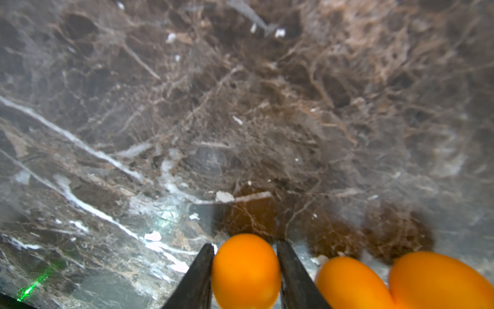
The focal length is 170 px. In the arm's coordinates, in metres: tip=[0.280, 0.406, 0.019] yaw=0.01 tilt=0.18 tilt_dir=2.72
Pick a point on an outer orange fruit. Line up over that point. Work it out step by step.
Outer orange fruit: at (246, 275)
Going straight down, the gripper lands at: (247, 252)
Offset right in the picture ≈ 0.002 m
Offset up in the picture ≈ 0.010 m (measured in the arm's xy plane; from this camera angle, the point appears below the landing spot)
Picture right, in the arm's axes = (cos(yaw), sin(yaw)) = (cos(0.01), sin(0.01)) = (1.000, 0.010)
Picture up, in the arm's axes = (-sin(yaw), cos(yaw)) = (-0.010, 1.000)
Move = offset right × picture right + offset up × picture up = 0.002 × (1.000, 0.010) + 0.010 × (-0.010, 1.000) = (0.002, 0.010) m
Target = tip + move = (0.280, 0.406) + (0.002, 0.010) = (0.282, 0.416) m
Distance to move = √(0.002² + 0.010²) = 0.010 m
Lined up before moving (within 0.02 m)? 0.010 < 0.02, so yes
